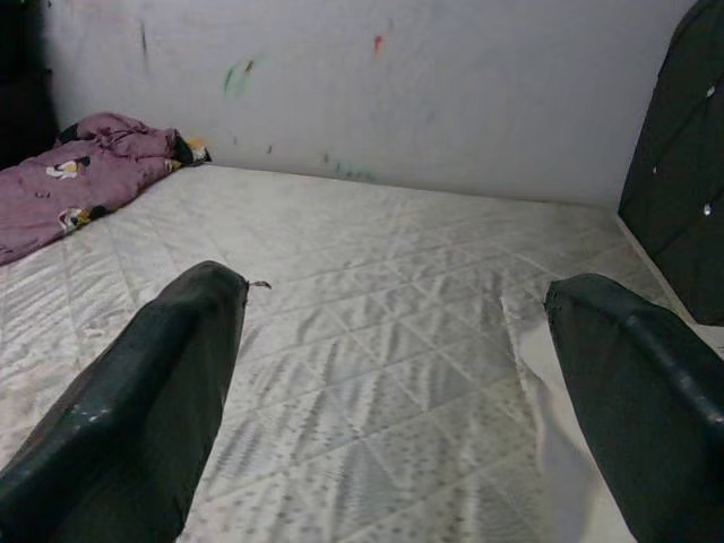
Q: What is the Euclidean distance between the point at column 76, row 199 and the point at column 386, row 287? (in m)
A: approx. 0.830 metres
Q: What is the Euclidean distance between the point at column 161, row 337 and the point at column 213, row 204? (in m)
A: approx. 1.213 metres
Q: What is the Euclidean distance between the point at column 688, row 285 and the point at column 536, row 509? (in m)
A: approx. 0.570 metres
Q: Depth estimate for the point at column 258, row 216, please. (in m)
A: approx. 1.143 metres
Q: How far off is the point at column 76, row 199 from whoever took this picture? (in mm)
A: approx. 1143 millimetres
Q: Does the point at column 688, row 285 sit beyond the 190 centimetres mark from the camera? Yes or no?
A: no
